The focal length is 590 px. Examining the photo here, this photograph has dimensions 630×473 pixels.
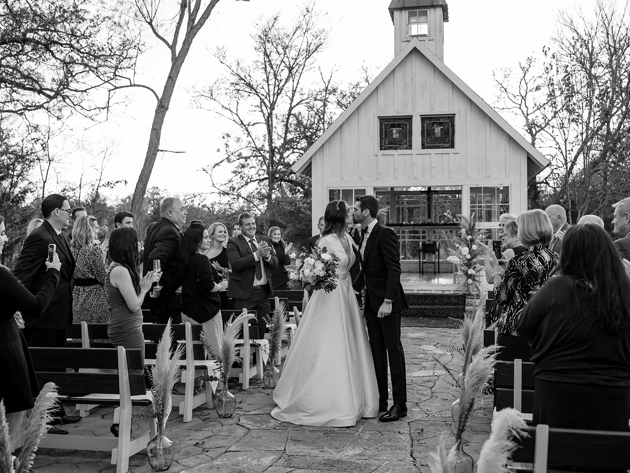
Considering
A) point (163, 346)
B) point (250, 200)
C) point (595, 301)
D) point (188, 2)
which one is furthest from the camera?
point (250, 200)

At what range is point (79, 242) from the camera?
7180mm

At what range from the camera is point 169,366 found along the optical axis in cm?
478

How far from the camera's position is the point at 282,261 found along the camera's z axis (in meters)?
11.2

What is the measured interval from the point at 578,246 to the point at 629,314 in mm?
417

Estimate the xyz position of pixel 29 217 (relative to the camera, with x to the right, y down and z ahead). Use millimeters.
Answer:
(-8850, -598, 18482)

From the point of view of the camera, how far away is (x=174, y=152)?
17.7 metres

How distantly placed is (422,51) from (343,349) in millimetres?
13084

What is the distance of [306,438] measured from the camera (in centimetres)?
544

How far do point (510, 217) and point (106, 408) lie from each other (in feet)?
17.6

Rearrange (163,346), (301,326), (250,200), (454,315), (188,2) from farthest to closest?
1. (250,200)
2. (188,2)
3. (454,315)
4. (301,326)
5. (163,346)

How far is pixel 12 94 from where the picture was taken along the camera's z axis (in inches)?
629

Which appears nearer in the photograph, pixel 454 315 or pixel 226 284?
pixel 226 284

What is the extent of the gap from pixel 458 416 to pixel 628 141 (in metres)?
20.6

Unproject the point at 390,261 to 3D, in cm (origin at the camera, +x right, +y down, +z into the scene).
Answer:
(76, 25, 592)

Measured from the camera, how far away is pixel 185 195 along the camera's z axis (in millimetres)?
29737

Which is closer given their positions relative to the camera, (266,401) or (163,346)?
(163,346)

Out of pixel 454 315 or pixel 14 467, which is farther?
pixel 454 315

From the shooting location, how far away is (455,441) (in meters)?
5.06

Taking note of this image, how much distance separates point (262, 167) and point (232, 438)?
24.9m

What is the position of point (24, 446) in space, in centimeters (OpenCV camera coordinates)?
(-138, 99, 283)

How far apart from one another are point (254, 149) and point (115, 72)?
13149 mm

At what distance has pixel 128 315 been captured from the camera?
5604mm
